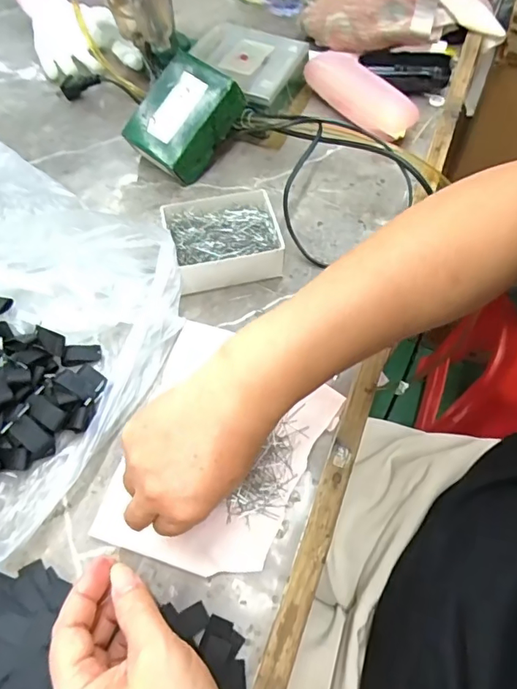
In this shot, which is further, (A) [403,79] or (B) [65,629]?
(A) [403,79]

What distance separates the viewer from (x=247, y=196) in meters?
0.458

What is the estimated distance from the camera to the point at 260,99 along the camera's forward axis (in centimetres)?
52.0

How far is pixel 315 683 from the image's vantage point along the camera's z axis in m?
0.355

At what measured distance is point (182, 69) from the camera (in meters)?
0.489

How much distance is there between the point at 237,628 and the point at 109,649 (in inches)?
3.13

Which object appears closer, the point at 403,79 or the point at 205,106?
the point at 205,106

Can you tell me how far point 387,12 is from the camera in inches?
22.57

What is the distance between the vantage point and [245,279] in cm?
44.2

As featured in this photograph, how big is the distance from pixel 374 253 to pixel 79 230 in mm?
286

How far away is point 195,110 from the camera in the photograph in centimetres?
48.0

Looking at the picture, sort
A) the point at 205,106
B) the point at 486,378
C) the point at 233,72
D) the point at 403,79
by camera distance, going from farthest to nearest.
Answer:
the point at 486,378, the point at 403,79, the point at 233,72, the point at 205,106

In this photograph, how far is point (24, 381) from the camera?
356 mm

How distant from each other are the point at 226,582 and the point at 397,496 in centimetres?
16.5

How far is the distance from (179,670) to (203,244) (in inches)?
12.33

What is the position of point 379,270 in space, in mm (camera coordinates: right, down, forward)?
(69, -42, 274)

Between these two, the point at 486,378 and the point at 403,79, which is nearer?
the point at 403,79

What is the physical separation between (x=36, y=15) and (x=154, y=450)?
0.639 m

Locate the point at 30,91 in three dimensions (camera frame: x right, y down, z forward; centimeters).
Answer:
(-27.9, -30.9, 59.6)

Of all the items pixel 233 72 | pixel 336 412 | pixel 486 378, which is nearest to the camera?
pixel 336 412

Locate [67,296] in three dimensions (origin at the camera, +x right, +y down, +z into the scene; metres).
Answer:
(-0.165, -0.042, 0.415)

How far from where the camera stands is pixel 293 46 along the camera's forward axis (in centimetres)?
56.0

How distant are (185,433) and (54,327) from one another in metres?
0.206
